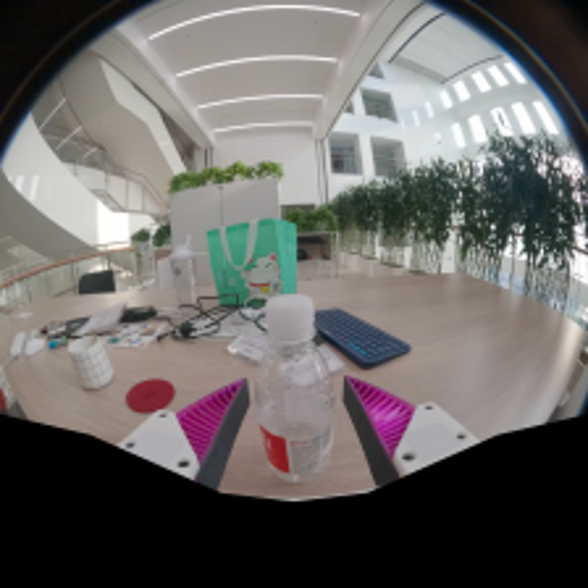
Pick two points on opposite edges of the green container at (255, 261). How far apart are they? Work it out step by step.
Actual size ≈ 21.2 cm
Edge pixels: (248, 224), (263, 296)
Size in the image = √((263 - 248)² + (296 - 224)²) = 74 px
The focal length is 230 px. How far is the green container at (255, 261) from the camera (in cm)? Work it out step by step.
Depth = focal length × actual size / size in the image = 230 × 21.2 / 74 = 65.9 cm
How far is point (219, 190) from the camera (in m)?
2.731
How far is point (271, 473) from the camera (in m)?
0.168
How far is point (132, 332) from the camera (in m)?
0.502
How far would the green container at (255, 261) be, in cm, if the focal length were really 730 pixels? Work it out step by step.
Depth = focal length × actual size / size in the image = 730 × 21.2 / 74 = 209.1 cm
